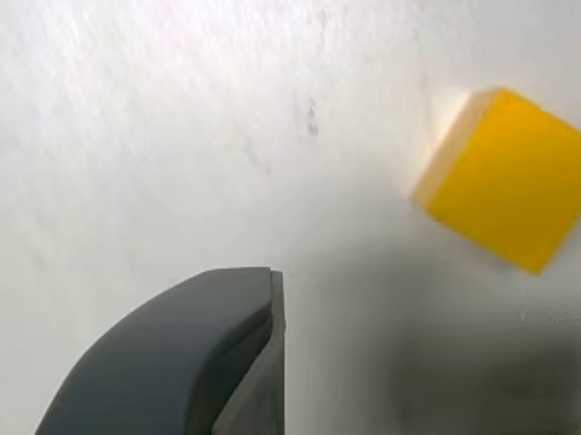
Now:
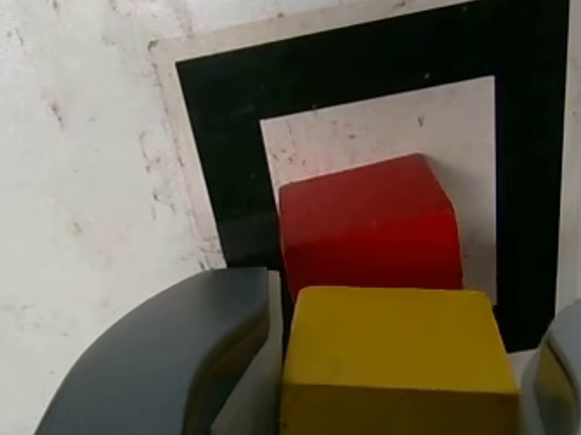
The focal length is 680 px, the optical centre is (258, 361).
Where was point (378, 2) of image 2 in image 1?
[538, 433]
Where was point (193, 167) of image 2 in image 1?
out of view
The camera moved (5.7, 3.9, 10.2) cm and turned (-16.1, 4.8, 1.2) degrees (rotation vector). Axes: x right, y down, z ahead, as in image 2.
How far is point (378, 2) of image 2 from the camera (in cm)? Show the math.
Same point in image 1: (538, 433)
Lens distortion: small
Corrected for the turn = (538, 433) rotated by (16.1, -4.8, -1.2) degrees = (475, 236)
Shift in y = 236 - 2 = 234 px
Pixels from centre = 236 - 361 = -125 px
Depth = (focal length · move down - pixels from centre · move ahead) / shift = (680 · 3.9 - (-125) · 10.2) / 234 = (2652 - (-1275)) / 234 = 3927 / 234 = 16.8 cm
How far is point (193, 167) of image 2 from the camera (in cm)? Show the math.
Same point in image 1: out of view, so can't triangulate
Depth by eye ≈ 18.8 cm
